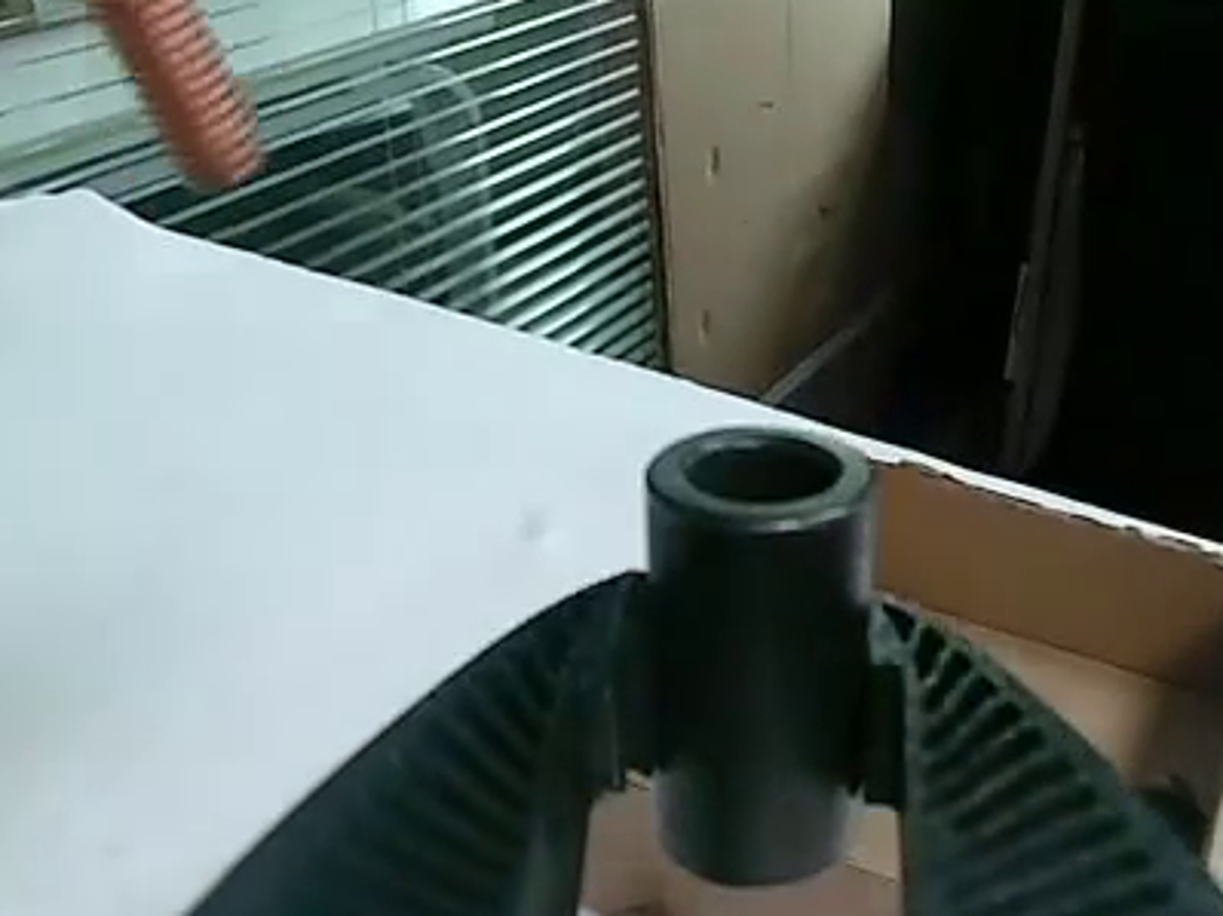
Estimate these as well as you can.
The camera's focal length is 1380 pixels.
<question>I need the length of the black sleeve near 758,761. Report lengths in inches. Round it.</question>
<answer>2 in</answer>
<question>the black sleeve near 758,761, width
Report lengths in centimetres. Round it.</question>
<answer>2 cm</answer>
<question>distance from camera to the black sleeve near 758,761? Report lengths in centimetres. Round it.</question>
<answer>13 cm</answer>
